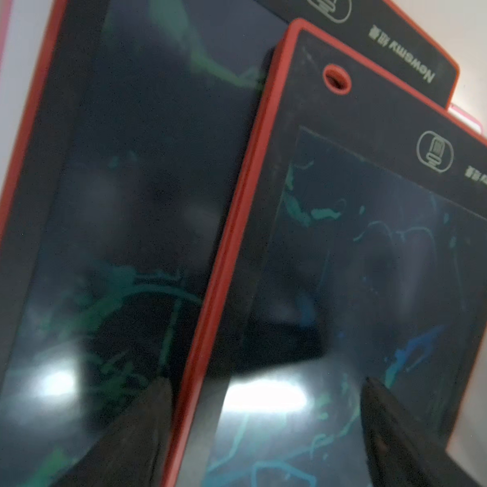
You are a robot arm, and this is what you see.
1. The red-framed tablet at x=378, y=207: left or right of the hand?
Right.
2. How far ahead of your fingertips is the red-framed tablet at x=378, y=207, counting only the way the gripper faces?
4.0 centimetres.
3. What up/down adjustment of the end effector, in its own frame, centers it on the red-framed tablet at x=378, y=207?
Up: 5.0 centimetres.
